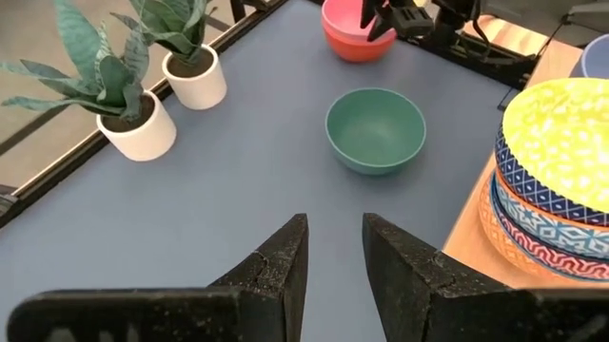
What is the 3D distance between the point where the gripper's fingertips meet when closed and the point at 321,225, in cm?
35.6

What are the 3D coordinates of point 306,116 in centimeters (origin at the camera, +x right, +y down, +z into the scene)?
(-0.1, -10.6, 56.4)

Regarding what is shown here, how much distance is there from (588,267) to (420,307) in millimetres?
226

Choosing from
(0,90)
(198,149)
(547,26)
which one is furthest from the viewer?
(547,26)

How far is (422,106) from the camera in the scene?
577 mm

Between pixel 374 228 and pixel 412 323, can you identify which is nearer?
pixel 412 323

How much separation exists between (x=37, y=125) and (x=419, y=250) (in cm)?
227.1

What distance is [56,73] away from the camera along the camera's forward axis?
0.39 meters

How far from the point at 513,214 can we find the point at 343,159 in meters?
0.26

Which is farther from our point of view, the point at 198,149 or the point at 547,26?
the point at 547,26

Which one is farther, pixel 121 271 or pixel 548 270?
pixel 121 271

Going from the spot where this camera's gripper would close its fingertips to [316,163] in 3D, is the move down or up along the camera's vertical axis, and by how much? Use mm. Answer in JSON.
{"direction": "up", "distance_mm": 36}

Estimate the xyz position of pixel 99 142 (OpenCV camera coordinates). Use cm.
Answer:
(-35.8, -5.5, 52.6)

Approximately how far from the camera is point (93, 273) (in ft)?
1.40

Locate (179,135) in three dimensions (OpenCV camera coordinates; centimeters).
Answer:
(-22.6, -6.9, 54.3)

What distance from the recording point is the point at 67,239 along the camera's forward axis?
0.45m

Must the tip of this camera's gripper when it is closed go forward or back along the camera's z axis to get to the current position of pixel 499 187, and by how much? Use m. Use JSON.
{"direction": "forward", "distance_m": 0.133}

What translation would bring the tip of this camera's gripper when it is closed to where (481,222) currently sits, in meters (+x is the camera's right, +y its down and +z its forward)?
(0.150, 0.026, 0.171)

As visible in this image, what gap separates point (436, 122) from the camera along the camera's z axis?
22.00 inches

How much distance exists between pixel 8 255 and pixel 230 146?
35.2 cm

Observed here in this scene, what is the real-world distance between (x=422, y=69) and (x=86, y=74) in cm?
58.1

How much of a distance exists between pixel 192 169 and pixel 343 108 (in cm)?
26.7

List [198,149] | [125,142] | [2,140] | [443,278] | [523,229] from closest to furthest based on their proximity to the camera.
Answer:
[443,278]
[523,229]
[125,142]
[198,149]
[2,140]

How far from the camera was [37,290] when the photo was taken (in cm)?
41.5

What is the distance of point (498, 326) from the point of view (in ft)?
0.14

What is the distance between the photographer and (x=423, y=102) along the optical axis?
1.911ft

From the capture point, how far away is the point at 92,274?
1.397 feet
